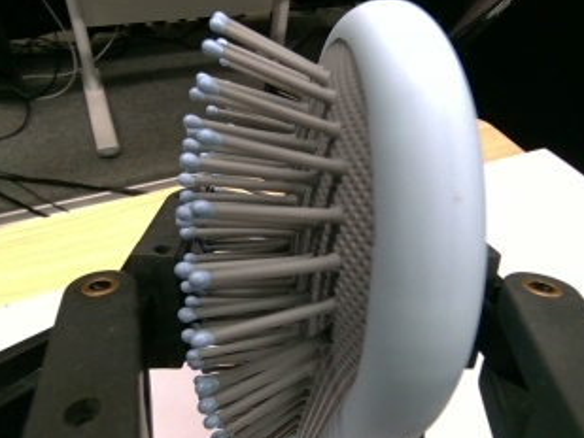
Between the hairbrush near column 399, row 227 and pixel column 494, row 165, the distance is 469 millimeters.
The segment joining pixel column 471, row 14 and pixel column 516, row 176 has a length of 382 millimeters.
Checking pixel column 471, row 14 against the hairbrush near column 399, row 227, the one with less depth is the hairbrush near column 399, row 227.
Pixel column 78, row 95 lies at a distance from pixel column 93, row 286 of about 1596 millimeters.
